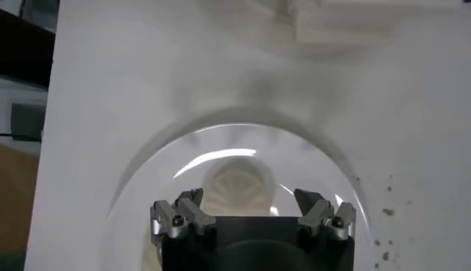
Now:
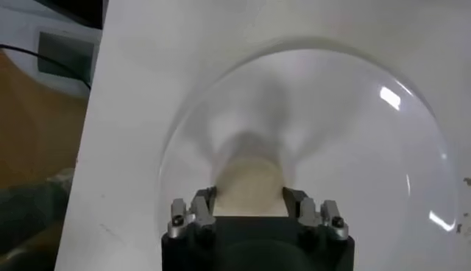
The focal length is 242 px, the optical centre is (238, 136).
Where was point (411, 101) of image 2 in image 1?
[316, 153]
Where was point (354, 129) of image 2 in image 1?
[275, 183]
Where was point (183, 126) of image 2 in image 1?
[119, 204]
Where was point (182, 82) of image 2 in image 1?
[118, 162]
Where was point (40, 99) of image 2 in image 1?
[19, 162]
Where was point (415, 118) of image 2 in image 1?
[322, 167]
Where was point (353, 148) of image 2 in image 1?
[277, 199]
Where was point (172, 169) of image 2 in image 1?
[114, 243]
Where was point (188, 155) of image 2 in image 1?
[127, 229]
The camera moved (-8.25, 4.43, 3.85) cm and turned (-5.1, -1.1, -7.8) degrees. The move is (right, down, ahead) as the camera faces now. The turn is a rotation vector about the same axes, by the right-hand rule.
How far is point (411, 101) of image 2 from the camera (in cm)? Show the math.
In image 1: (316, 153)
Lens distortion: small
With the camera's turn undone = (316, 153) rotated by (5.1, 1.1, 7.8) degrees = (319, 142)
Disparity in x = 319 - 411 = -92 px
Pixels from centre = 319 - 238 = 81 px
Depth = (focal length × move right - pixels from centre × move ahead) / disparity = (242 × (-8.25) - 81 × 3.85) / (-92) = (-1996.5 - 311.85) / (-92) = -2308.35 / (-92) = 25.1 cm
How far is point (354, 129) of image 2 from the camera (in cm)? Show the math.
In image 1: (275, 183)
Lens distortion: small
With the camera's turn undone = (275, 183) rotated by (5.1, 1.1, 7.8) degrees = (274, 166)
Disparity in x = 274 - 354 = -80 px
Pixels from centre = 274 - 238 = 36 px
Depth = (focal length × move right - pixels from centre × move ahead) / disparity = (242 × (-8.25) - 36 × 3.85) / (-80) = (-1996.5 - 138.6) / (-80) = -2135.1 / (-80) = 26.7 cm
